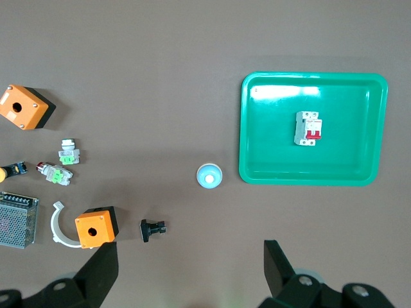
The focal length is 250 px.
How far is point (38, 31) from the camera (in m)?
0.582
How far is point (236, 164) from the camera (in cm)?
62.3
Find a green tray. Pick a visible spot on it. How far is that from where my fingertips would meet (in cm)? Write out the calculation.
Where the fingertips would meet: pixel (190, 245), depth ≈ 16.4 cm
Green tray: pixel (308, 180), depth ≈ 60.1 cm
Forward = object depth - fingertip depth = 60.1 - 16.4 = 43.7 cm
Right of the fingertips ≈ 25.7 cm
Down from the fingertips ≈ 0.1 cm
Total distance = √(forward² + right² + down²) = √(43.7² + 25.7² + 0.1²) = 50.7 cm
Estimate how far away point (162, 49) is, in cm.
58.3
